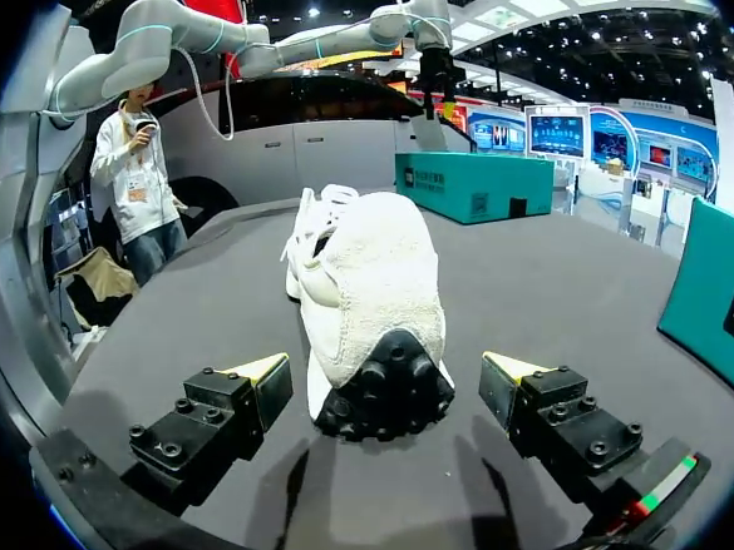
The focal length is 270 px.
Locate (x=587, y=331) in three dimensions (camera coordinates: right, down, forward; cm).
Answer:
(20.3, 5.6, 18.1)

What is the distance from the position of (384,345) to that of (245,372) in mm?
57

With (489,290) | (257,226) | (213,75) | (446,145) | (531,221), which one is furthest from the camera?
(213,75)

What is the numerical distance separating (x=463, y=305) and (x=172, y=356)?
0.970ft

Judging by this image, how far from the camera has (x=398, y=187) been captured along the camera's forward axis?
76.4cm

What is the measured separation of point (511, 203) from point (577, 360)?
0.44m

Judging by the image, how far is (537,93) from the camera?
4.81 m

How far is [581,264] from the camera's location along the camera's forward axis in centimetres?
29.5

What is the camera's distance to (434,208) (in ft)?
1.94

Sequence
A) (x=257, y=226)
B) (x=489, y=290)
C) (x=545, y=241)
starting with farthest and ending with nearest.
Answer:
(x=257, y=226) > (x=545, y=241) > (x=489, y=290)

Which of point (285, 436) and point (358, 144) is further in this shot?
point (358, 144)

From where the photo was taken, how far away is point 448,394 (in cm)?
14.3

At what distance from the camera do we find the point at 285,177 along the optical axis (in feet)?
7.87

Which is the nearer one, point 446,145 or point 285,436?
point 285,436

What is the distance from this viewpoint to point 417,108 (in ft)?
8.07

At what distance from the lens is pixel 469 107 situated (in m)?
5.39

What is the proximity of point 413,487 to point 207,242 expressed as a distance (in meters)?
0.61

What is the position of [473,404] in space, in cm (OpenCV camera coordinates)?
(6.7, 8.5, 14.8)

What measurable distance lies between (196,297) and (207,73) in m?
3.71

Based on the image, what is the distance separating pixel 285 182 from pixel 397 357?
103.38 inches

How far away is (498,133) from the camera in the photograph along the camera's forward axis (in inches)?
226.07

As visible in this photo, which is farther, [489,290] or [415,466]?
[489,290]

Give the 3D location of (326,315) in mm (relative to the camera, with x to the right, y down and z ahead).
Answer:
(-19, 19, 124)
